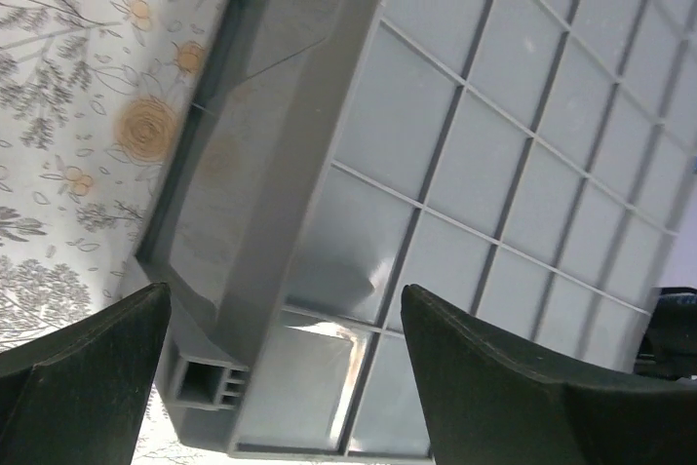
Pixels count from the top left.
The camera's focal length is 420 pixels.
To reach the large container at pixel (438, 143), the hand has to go right.
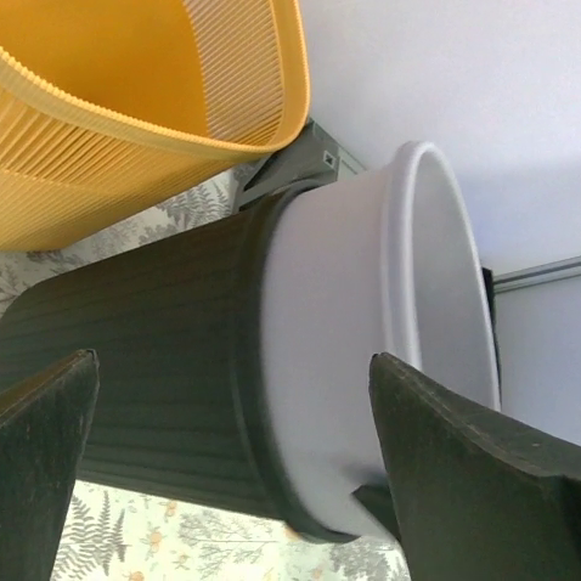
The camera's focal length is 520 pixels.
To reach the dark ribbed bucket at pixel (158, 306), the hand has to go left.
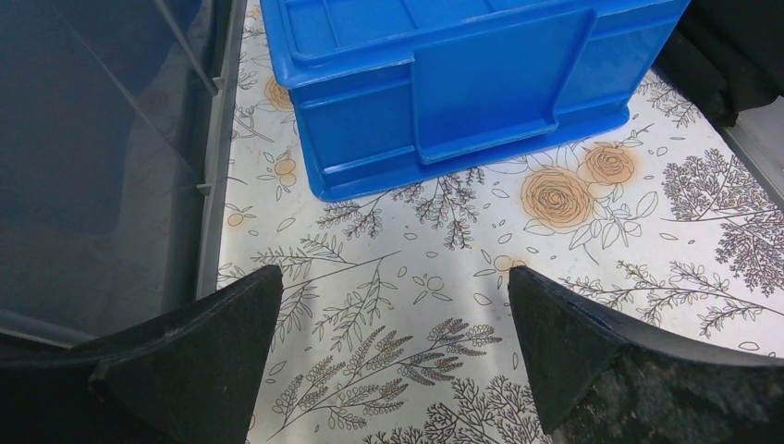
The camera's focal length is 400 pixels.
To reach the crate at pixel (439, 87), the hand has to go right.
